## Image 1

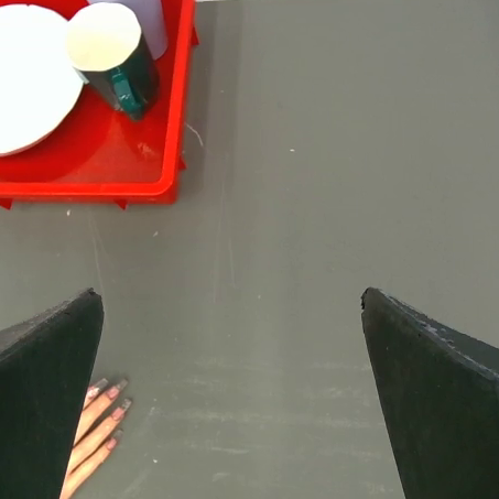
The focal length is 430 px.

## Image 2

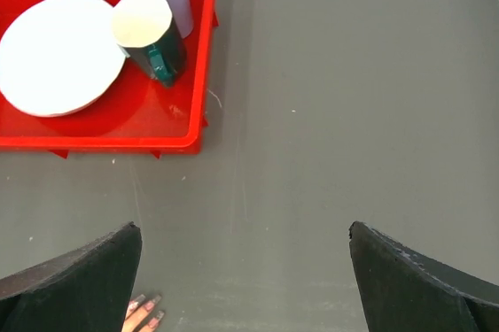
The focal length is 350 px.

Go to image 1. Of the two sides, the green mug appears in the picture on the left.
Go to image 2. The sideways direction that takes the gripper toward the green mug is left.
